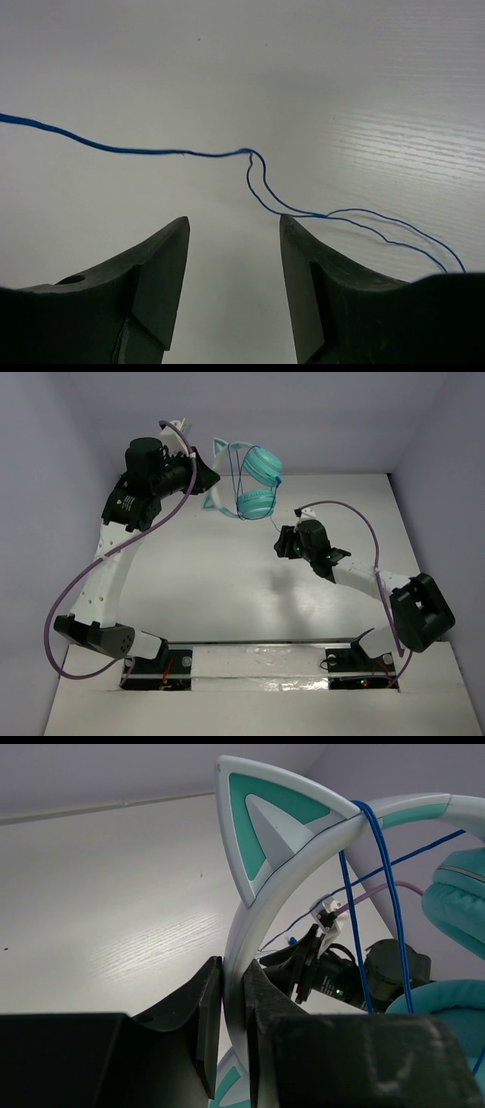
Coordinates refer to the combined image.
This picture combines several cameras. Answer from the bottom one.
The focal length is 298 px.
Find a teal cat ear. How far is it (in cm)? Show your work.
Pixel: (258, 823)
Edge pixels: (218, 759), (297, 852)
Size in pixels = sqrt((297 - 218)^2 + (852 - 759)^2) = 122 px
True size ≈ 4.1 cm
Distance from the camera = focal length * true size / size in pixels = 298 * 4.1 / 122 = 10.0 cm
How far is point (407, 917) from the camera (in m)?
0.79
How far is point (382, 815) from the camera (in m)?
0.10
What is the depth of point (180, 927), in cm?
57.6
